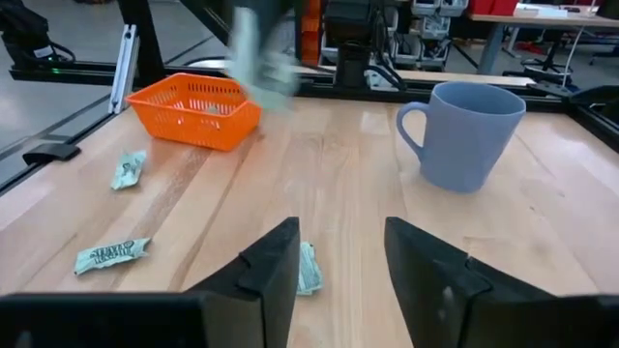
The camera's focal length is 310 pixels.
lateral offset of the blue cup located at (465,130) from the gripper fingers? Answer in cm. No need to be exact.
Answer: Right: 14 centimeters
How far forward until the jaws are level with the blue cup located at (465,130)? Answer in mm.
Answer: 196 millimeters
